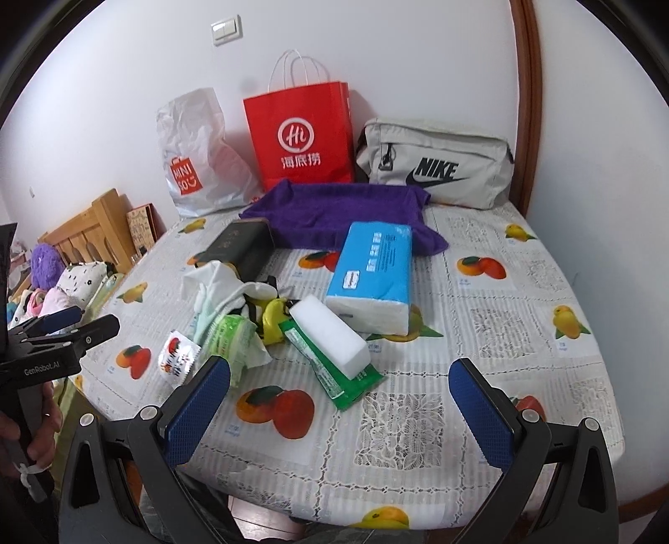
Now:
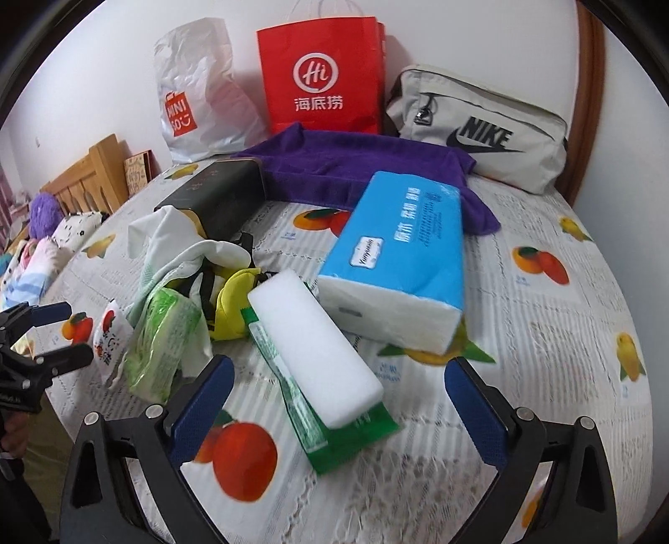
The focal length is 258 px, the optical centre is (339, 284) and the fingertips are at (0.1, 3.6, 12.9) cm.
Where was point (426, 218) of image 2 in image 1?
[385, 254]
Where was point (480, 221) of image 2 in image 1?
[431, 245]
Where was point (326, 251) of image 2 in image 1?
[326, 282]
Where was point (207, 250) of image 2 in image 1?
[248, 289]
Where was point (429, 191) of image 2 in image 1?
[388, 233]
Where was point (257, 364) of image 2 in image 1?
[293, 355]
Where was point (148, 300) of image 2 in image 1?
[214, 324]
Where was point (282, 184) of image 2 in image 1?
[286, 237]
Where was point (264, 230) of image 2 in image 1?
[279, 272]
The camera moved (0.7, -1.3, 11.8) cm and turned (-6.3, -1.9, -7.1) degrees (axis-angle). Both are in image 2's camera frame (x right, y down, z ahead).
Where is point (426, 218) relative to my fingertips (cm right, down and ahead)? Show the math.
Match in image 1: (385, 254)
Lens distortion: too large to triangulate
Estimated depth ~ 17.6 cm
Right of the camera ~ 6.3 cm
Down from the camera ~ -4.8 cm
Offset = (right, down, depth) - fingertips = (6.3, -4.8, 17.6) - (0.1, 3.6, 12.9) = (6.2, -8.4, 4.7) cm
Between the fingers? no
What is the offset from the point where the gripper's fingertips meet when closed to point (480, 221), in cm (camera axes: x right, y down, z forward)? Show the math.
Match in image 1: (431, 245)
Lens distortion: too large to triangulate
Estimated depth ~ 24.8 cm
Right of the camera ~ 15.5 cm
Down from the camera ~ -7.0 cm
Offset = (right, down, depth) - fingertips = (15.5, -7.0, 24.8) - (0.1, 3.6, 12.9) = (15.4, -10.6, 11.9) cm
Between the fingers? no
